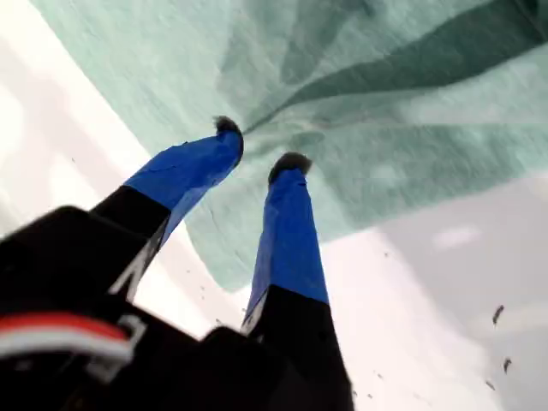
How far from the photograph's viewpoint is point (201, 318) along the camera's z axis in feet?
1.071

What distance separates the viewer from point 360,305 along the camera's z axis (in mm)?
232

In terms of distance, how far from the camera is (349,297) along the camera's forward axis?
232 millimetres

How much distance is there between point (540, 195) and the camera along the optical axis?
15.3cm

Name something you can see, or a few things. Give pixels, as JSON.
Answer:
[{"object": "cloth", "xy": [412, 128]}]
